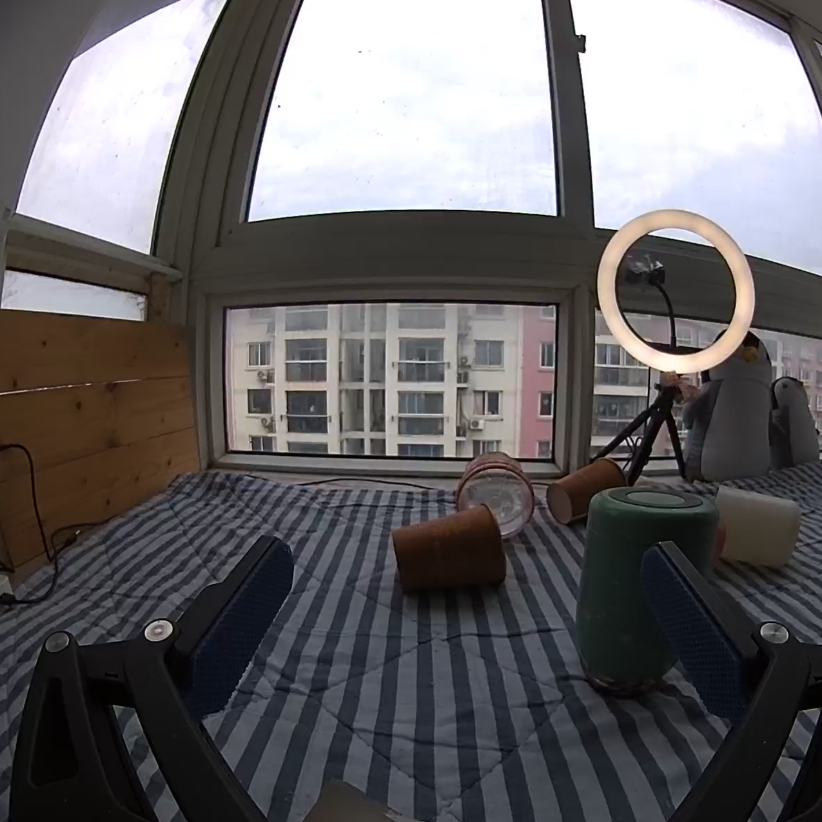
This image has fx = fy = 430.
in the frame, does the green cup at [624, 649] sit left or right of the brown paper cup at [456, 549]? Right
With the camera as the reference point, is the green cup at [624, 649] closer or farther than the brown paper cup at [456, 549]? Closer
